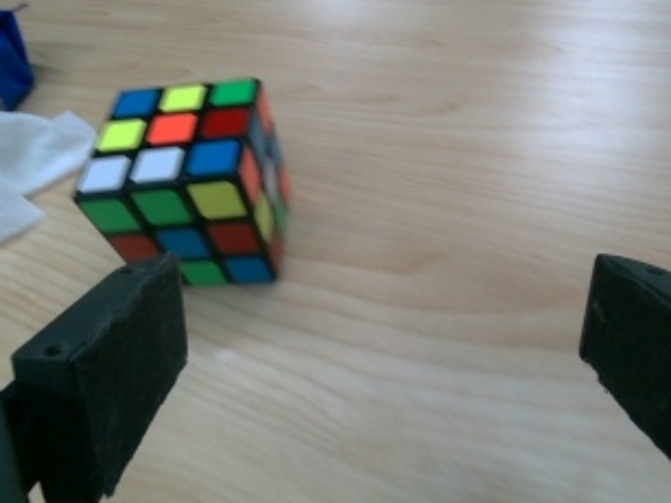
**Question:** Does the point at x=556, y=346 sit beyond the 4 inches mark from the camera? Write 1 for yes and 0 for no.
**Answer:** 1

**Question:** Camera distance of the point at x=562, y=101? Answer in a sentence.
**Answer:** Relative to the camera, the point at x=562, y=101 sits at a depth of 9.2 inches.

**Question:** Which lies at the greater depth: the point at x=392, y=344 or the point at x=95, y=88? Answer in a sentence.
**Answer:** Between the point at x=392, y=344 and the point at x=95, y=88, the more distant from the lens is the point at x=95, y=88.

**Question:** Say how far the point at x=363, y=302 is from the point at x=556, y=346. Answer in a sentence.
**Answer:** The distance from the point at x=363, y=302 to the point at x=556, y=346 is 2.7 inches.

